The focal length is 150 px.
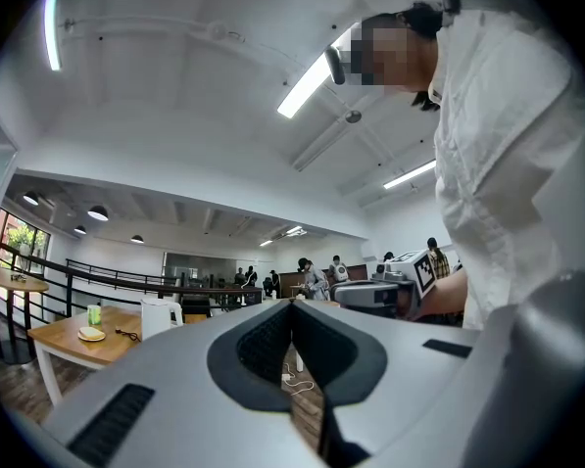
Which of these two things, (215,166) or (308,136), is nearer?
(215,166)

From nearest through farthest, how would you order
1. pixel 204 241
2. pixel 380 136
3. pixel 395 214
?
pixel 380 136 < pixel 395 214 < pixel 204 241

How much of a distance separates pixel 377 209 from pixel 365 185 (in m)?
1.157

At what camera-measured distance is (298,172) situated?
325.8 centimetres

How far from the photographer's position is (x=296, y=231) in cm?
561.9

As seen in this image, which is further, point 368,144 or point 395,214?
point 395,214

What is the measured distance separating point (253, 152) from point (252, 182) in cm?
73.7

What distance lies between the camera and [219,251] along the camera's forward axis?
6568mm

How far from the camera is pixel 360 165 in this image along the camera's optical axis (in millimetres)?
3228

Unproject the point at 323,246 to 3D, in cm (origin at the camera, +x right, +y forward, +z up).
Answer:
(124.6, 580.3, -48.9)

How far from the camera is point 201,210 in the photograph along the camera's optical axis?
521.4 cm

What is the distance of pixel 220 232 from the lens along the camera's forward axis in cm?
682.1

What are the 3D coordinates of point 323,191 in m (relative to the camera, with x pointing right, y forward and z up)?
(0.803, 3.639, 1.083)

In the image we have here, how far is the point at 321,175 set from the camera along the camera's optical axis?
363.7 centimetres

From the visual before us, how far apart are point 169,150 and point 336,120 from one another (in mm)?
2782

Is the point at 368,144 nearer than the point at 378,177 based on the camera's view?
Yes

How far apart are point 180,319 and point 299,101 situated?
6.853 ft

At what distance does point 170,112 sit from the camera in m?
1.725

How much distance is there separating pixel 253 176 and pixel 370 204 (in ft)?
12.069

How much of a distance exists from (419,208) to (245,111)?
479.3 centimetres

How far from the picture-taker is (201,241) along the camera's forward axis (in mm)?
6221

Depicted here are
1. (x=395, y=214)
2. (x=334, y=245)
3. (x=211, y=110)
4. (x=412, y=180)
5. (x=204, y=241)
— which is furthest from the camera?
(x=204, y=241)

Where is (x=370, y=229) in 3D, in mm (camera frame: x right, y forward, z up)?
(2542, 4503, 133)
